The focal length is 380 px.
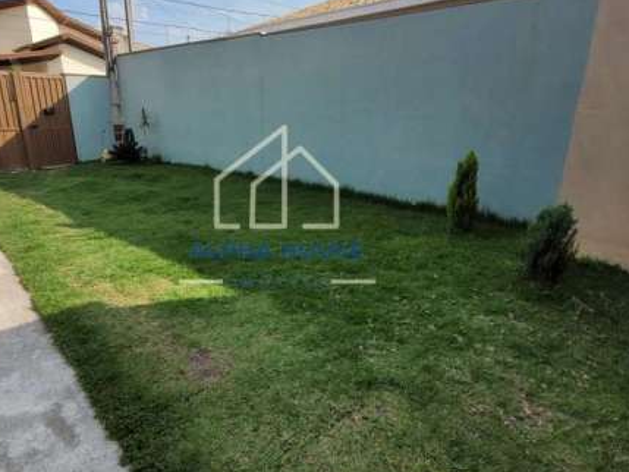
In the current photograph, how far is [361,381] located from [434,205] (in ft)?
12.7

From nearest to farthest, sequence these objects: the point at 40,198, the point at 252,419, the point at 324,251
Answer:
the point at 252,419 → the point at 324,251 → the point at 40,198

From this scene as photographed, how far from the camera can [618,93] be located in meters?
3.86

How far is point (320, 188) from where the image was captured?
6.86m

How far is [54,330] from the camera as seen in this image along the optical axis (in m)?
2.59

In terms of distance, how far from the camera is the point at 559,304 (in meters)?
3.16

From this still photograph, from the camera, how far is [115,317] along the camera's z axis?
274 cm

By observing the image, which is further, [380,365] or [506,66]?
[506,66]

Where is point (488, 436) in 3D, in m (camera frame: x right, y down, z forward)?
(0.79, 0.91, 1.93)

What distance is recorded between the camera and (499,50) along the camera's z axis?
4.61 m

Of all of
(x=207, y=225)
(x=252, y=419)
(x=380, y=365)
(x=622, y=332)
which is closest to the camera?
(x=252, y=419)

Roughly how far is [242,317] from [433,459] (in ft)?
4.98

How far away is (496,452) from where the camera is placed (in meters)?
1.85

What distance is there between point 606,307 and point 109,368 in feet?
11.7

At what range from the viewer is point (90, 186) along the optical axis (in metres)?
7.23

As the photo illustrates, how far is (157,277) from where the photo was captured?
3.39 m

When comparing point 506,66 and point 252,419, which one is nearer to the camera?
point 252,419

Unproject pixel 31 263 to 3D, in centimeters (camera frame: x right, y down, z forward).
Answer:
(-285, 27, 361)

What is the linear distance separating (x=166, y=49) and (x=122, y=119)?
292cm

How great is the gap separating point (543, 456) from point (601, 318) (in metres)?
1.61

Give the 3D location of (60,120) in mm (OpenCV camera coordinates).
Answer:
(-7149, -3241, 9839)

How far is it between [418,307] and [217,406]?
1.69 m

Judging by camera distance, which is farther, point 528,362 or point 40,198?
point 40,198
